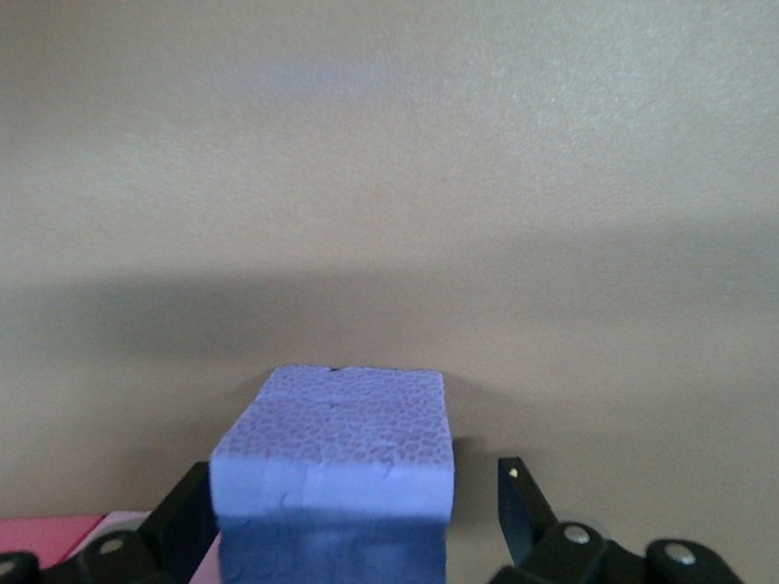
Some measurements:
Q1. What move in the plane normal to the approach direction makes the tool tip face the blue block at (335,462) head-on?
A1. 0.3 centimetres to the left; 2.7 centimetres up

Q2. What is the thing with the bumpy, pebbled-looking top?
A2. It's a blue foam block.

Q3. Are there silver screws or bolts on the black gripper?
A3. Yes, there are.

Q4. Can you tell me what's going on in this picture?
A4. A blue foam block sits between the black fingers of a gripper, above a plain beige-grey surface with a bit of pink at the lower left.

